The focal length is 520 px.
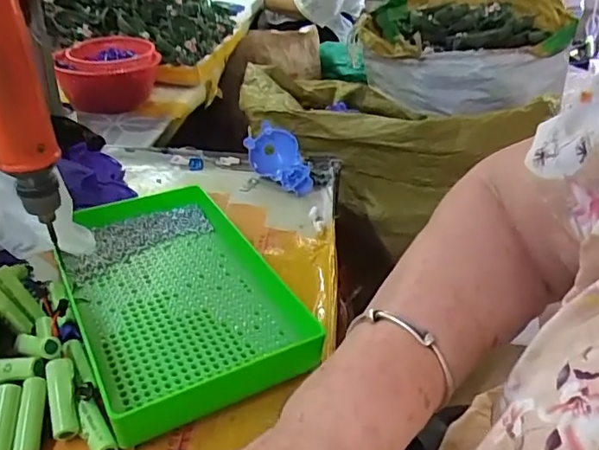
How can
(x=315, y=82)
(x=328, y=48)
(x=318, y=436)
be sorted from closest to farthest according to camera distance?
(x=318, y=436) < (x=315, y=82) < (x=328, y=48)

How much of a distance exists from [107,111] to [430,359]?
0.770 m

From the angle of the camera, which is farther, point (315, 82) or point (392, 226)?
point (315, 82)

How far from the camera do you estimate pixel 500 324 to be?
29.4 cm

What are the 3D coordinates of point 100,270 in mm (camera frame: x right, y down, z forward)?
(-170, 39, 445)

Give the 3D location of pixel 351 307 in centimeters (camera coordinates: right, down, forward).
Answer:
(7.1, 11.2, 71.1)

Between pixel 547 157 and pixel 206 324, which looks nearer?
pixel 547 157

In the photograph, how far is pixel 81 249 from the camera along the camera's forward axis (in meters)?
0.373

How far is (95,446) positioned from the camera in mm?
310

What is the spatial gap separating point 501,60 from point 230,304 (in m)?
0.656

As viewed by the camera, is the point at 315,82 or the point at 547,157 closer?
the point at 547,157

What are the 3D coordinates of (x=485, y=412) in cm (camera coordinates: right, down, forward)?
(13.0, 13.1, 36.5)

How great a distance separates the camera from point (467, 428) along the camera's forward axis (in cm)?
34.2

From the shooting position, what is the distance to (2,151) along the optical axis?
0.287 metres

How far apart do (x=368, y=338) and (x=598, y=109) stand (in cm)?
15.6

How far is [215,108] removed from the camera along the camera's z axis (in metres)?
1.403

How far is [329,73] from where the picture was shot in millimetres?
1603

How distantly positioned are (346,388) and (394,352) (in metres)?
0.033

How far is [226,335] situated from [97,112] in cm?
62.1

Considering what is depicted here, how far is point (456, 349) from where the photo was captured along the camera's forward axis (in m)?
0.277

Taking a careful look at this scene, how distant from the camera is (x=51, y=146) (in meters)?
0.301

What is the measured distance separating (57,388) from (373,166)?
1.571 feet

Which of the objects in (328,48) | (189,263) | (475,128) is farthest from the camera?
(328,48)
